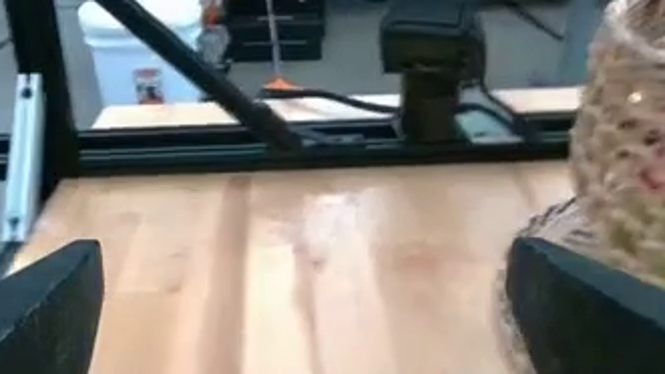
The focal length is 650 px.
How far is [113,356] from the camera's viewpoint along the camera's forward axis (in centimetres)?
39.4

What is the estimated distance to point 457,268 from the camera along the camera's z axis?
484mm

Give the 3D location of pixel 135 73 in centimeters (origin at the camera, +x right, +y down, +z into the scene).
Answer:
(-68.6, -39.5, 217.2)

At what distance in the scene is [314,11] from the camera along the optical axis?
3.569 m

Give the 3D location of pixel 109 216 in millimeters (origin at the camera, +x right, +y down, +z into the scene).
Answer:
(-191, 25, 537)

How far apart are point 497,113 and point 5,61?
11.289 ft

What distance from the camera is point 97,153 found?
23.84 inches

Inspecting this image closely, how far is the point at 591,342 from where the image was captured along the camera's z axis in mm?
91

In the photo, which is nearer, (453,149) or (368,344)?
(368,344)

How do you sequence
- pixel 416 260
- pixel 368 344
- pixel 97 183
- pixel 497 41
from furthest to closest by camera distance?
pixel 497 41 → pixel 97 183 → pixel 416 260 → pixel 368 344

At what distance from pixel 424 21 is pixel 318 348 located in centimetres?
30.3

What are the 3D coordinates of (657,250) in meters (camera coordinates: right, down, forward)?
(0.156, 0.030, 0.342)

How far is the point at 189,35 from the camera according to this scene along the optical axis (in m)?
2.212

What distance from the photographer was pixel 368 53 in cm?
349.8

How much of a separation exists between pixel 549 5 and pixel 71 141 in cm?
397.0

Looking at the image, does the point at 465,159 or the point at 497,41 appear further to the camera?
the point at 497,41

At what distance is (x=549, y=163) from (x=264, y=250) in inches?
11.34

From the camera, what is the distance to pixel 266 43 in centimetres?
340.7

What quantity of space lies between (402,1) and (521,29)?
11.533 feet

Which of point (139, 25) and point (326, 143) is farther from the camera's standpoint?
point (326, 143)

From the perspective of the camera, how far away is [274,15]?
137.41 inches

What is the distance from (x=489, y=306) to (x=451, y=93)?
23.2 centimetres

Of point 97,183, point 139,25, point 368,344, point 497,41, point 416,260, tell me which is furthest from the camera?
point 497,41
